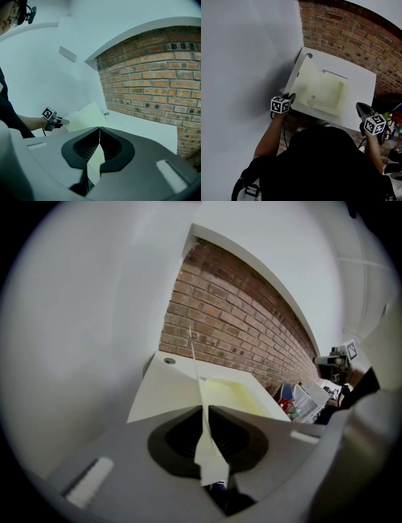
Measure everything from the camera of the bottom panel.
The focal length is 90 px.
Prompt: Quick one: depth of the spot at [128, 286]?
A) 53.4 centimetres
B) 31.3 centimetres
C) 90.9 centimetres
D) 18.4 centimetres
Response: D) 18.4 centimetres

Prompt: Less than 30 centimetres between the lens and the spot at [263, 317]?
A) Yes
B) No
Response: B) No

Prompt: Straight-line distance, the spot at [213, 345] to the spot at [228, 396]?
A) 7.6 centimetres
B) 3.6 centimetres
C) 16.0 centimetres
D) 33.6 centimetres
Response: D) 33.6 centimetres

